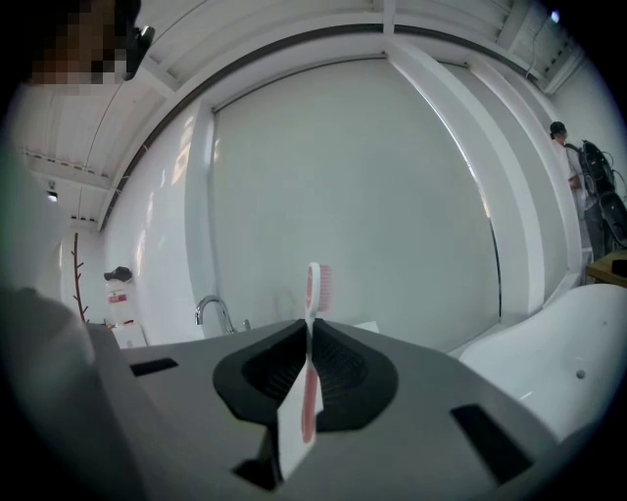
**Question:** Estimate, in the real 3D scene, the distance from the point at x=412, y=146 to the point at x=391, y=269.
[A] 12.6 inches [B] 25.9 inches
**Answer:** [B]

**Question:** Can you tell how far the point at x=391, y=269 is from the camera?
[A] 94.0 inches [B] 47.1 inches [C] 11.8 inches [D] 23.5 inches
**Answer:** [D]

**Question:** Quick one: depth of the point at x=382, y=148?
[A] 14.4 inches [B] 24.9 inches
**Answer:** [B]

